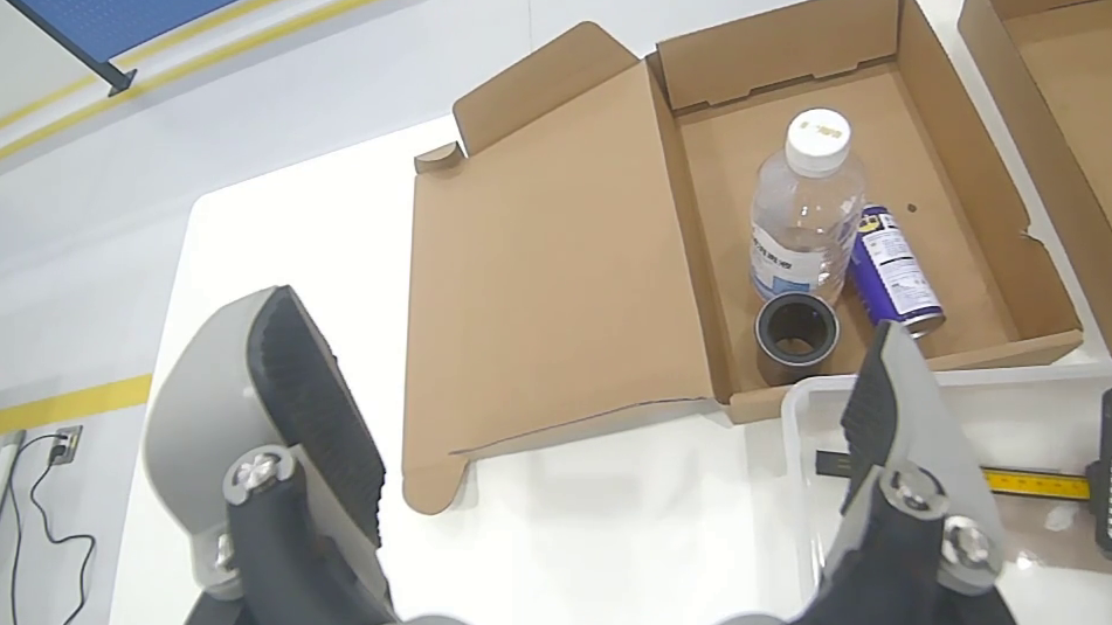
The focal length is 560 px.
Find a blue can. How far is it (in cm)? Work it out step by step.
Location: (895, 266)
Endpoints: (856, 290), (915, 258)
Size in pixels = √((915 - 856)² + (290 - 258)²) = 67 px
Real size ≈ 4.4 cm
Depth = focal length · real size / size in pixels = 560 · 4.4 / 67 = 36.8 cm
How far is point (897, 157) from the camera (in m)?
0.453
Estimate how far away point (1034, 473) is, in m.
0.335
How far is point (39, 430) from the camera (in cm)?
174.8
